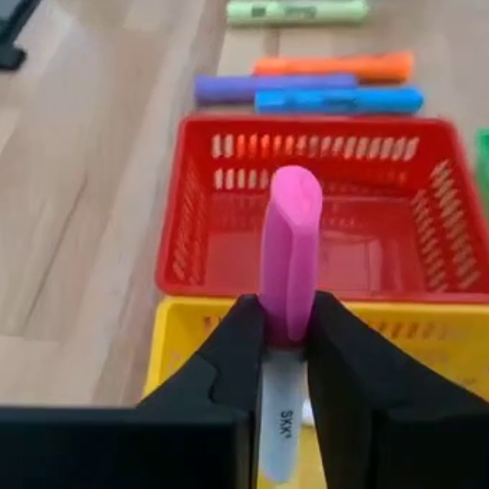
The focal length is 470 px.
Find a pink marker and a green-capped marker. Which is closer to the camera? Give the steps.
Pink marker: pixel (295, 199), depth ≈ 8.7 cm
Green-capped marker: pixel (248, 12), depth ≈ 39.5 cm
Compare the depths: 8.7 < 39.5
Answer: pink marker
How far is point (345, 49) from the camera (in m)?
0.38
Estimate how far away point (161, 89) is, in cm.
36.2
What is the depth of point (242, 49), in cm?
38.6
